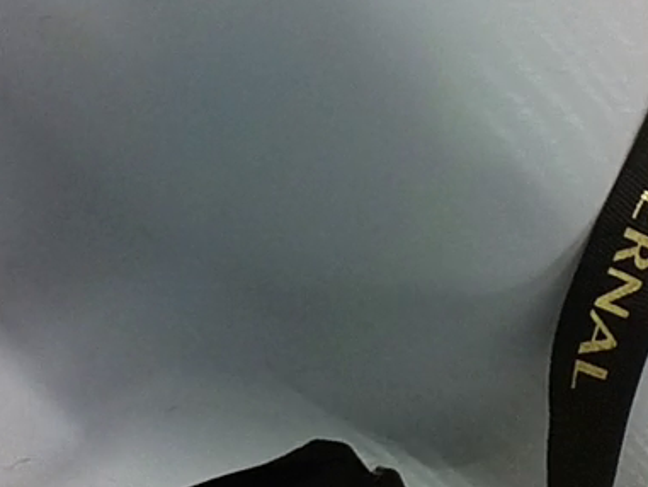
Estimate how far from the lens the spot at (540,108) is. (Unit: centimetres)

10.2 cm.

Can you tell how far the spot at (509,31) is from the camera? (Unit: centimetres)

9.8 cm.

Work out how far the spot at (536,137) is from the spot at (255,298). (Unit: centimetres)

6.4 cm.

Compute the norm of the vector from the spot at (390,363) to the spot at (509,31). (Unit: centimetres)

7.1 cm.

At what distance from the camera does the spot at (255,298) appear? (Unit: centimetres)

11.8 cm.

What depth does the camera see the spot at (536,137) at? (Unit: centimetres)

10.4 cm.

